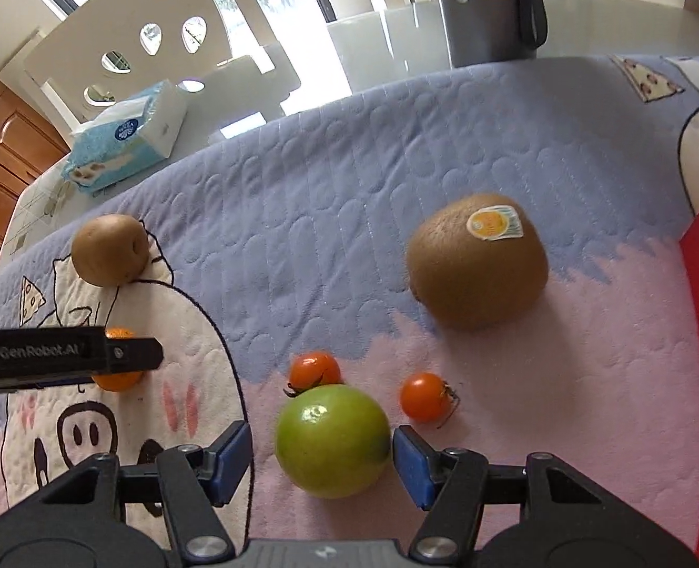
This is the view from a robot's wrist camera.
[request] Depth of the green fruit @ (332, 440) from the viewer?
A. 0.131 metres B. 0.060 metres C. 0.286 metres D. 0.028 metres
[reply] A.
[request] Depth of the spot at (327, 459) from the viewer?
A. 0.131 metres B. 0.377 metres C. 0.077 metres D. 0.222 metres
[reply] A.
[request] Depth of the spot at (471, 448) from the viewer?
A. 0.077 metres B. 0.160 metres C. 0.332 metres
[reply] B.
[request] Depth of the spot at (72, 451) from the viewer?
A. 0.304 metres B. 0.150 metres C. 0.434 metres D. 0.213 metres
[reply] D.
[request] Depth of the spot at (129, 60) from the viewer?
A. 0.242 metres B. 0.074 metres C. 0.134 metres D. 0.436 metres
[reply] D.
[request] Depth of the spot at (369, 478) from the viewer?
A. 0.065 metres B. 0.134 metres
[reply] B.
